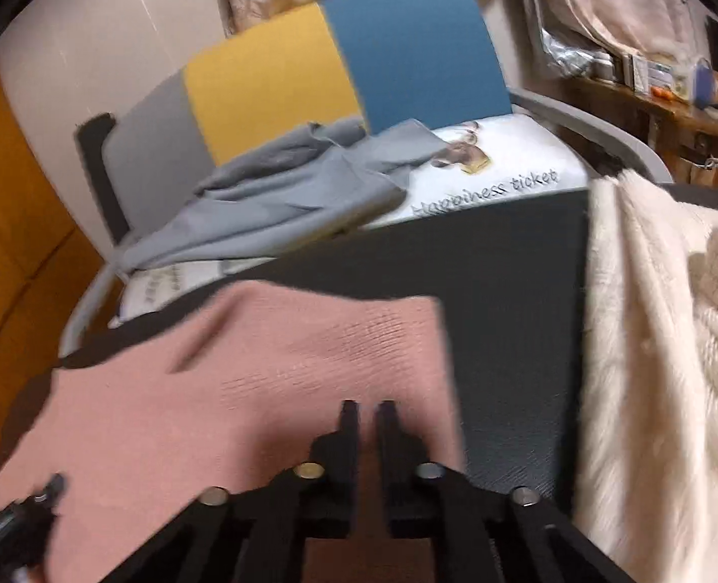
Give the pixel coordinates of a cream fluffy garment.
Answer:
[668, 378]

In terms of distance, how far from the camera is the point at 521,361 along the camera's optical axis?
0.477 feet

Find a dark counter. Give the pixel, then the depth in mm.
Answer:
(517,277), 188 mm

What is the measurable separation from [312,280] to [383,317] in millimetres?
123

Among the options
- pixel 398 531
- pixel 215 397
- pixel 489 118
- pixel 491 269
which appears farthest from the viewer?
pixel 489 118

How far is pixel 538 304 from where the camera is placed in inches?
6.59

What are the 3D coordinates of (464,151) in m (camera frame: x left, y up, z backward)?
(-0.193, 0.266, -0.512)

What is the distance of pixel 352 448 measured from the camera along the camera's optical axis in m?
0.086

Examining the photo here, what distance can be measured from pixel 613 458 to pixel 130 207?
1.113m

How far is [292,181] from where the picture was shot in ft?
1.948

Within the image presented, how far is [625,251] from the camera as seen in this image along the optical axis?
0.449ft

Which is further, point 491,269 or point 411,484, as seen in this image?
point 491,269

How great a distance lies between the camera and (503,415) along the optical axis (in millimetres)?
128

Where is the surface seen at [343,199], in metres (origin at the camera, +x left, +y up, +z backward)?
(0.026, 0.154, -0.501)

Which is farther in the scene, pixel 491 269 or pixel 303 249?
pixel 303 249

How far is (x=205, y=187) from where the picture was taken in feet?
2.274

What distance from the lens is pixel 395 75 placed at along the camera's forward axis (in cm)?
58.7

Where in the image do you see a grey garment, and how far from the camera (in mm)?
[290, 191], 573 mm

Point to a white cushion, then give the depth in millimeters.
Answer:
[507,176], 461 millimeters

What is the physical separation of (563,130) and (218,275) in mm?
772

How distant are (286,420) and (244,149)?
0.737 meters
